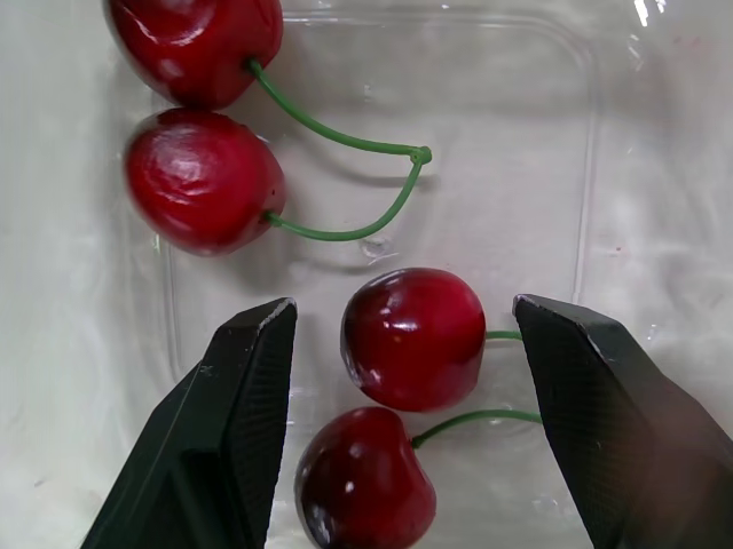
A grasp on the cherry at (204, 180) requires a jaw opening of about 3.1 centimeters.
The range from the camera to the green stem at (518, 336) is 11.0 centimeters.
The distance of the cherry at (204, 180) from the green stem at (518, 336) is about 7.9 centimeters.
